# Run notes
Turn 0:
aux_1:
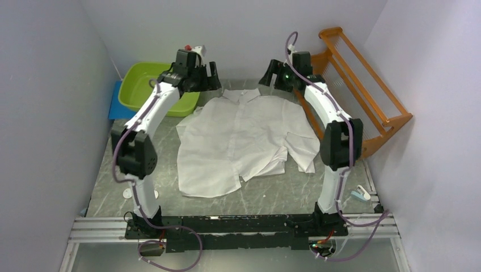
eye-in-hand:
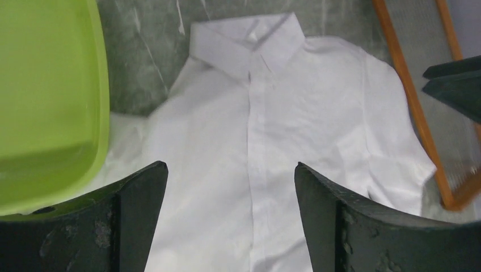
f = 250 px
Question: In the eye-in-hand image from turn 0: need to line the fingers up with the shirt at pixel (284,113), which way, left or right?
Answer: Right

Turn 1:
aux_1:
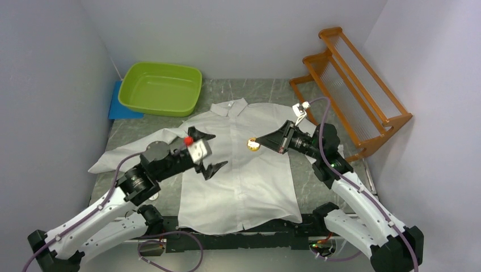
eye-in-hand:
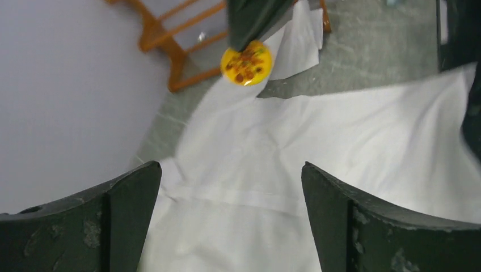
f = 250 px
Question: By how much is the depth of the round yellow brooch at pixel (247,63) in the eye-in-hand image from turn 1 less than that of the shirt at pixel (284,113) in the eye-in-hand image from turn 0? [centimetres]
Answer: 19.5 centimetres

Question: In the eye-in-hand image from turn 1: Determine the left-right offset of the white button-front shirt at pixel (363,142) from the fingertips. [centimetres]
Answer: Right by 20.0 centimetres

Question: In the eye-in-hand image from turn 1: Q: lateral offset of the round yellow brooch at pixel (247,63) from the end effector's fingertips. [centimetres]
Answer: Right by 1.1 centimetres

